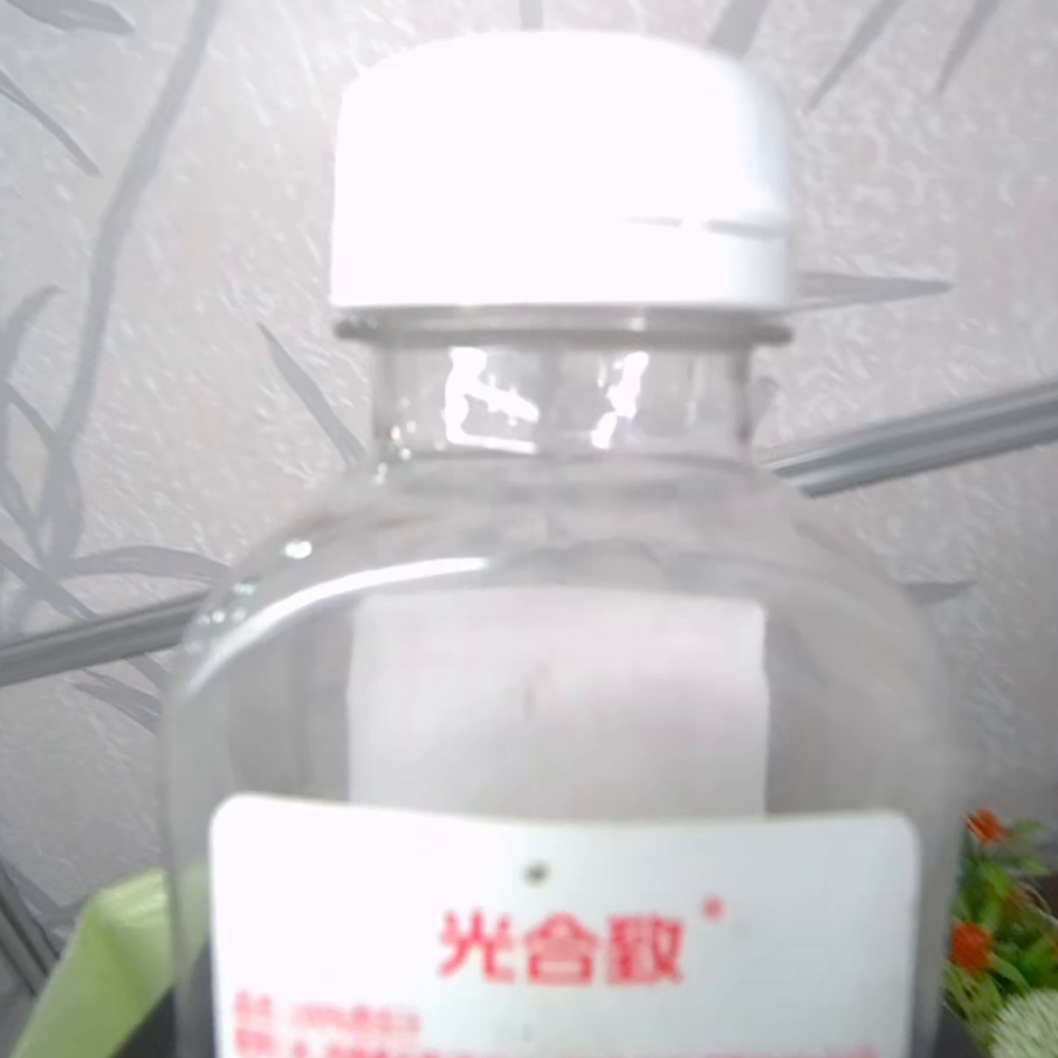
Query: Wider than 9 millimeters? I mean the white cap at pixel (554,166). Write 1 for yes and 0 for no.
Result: 1
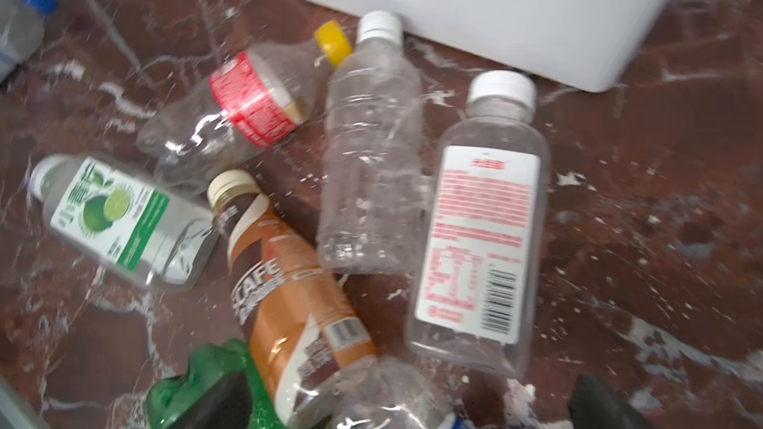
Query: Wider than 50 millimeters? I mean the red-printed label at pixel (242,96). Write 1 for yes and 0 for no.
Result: 0
